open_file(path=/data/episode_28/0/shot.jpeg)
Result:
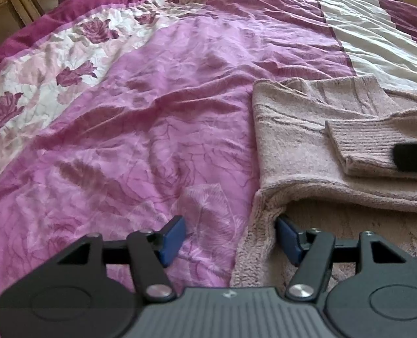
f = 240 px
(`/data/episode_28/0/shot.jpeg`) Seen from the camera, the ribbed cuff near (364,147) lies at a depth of 175 mm.
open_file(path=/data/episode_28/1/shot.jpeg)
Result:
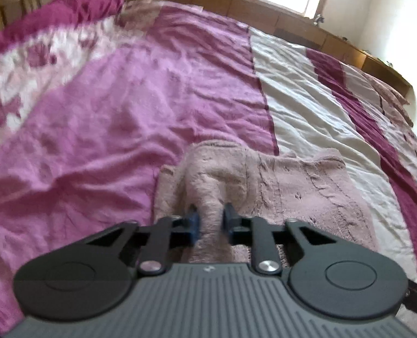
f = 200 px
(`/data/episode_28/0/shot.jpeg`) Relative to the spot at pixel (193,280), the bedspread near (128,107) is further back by 145 mm.
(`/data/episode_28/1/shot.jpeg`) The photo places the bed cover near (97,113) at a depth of 268 mm.
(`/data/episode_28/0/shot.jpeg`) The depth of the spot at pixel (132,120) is 265 mm.
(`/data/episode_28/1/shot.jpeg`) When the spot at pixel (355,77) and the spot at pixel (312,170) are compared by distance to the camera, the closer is the spot at pixel (312,170).
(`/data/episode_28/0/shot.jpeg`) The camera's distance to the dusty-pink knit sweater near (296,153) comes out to 187 mm.
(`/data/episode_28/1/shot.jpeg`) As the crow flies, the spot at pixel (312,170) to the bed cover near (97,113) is 312 mm.
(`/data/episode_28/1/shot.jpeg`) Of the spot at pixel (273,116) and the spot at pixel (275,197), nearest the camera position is the spot at pixel (275,197).
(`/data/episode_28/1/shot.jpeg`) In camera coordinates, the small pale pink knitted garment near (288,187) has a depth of 201 mm.
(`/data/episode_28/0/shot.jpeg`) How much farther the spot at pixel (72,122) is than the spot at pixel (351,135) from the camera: 89 mm.
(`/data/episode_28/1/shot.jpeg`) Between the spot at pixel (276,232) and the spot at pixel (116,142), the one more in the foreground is the spot at pixel (276,232).
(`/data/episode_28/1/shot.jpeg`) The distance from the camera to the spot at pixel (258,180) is 194 mm.
